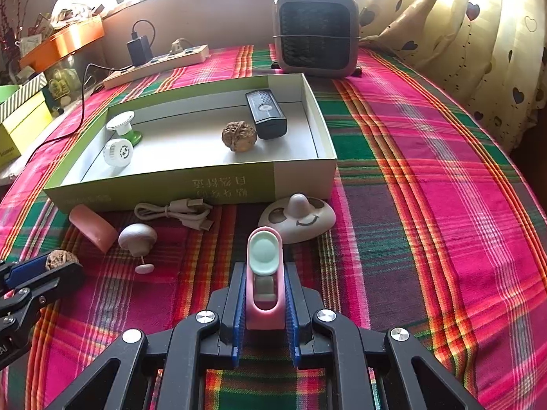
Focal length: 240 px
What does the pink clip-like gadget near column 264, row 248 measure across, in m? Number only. 0.017
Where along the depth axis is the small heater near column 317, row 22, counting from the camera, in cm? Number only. 23.5
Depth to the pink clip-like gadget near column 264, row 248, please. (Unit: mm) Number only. 114
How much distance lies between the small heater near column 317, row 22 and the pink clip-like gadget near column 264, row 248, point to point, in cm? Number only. 29.6
